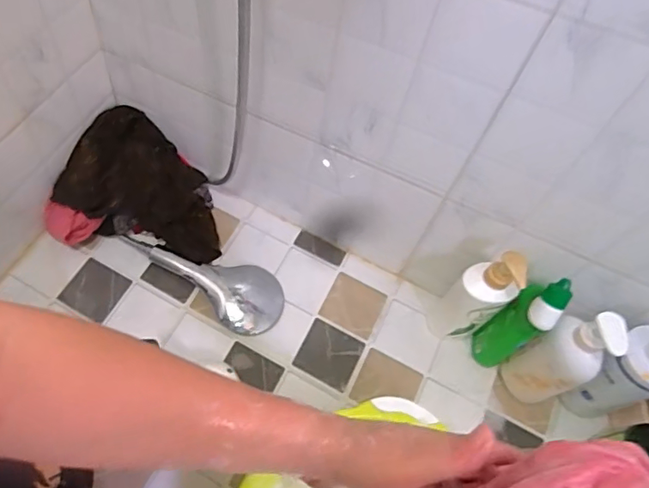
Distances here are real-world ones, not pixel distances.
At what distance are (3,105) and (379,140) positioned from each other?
540mm

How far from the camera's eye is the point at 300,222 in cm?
99.0

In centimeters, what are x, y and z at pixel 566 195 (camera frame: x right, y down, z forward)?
(28.8, -6.1, 68.4)

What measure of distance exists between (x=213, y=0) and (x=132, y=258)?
1.556 feet

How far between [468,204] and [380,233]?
210 millimetres

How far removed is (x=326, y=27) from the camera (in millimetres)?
604

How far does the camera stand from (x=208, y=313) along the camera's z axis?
0.908 meters

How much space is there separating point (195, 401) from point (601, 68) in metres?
0.484

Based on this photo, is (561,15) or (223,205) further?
(223,205)

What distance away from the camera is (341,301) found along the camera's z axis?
0.949 meters

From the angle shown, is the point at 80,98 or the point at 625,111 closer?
the point at 625,111

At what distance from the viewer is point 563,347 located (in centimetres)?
76.9

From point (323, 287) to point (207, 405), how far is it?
2.053 feet

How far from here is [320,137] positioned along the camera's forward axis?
791 millimetres

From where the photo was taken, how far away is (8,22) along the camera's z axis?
2.147ft

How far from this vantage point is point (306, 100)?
2.391 ft

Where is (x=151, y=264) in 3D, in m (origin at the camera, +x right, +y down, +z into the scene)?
(-0.312, 0.036, 0.916)

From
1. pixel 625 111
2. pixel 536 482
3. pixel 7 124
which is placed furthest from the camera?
pixel 7 124

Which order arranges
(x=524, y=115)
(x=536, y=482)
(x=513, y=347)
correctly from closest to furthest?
(x=536, y=482)
(x=524, y=115)
(x=513, y=347)

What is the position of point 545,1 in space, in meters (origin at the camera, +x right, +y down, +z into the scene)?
(0.198, -0.222, 0.501)

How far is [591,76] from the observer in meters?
0.550

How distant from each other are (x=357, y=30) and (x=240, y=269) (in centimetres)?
49.6

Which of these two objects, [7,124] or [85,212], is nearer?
[7,124]
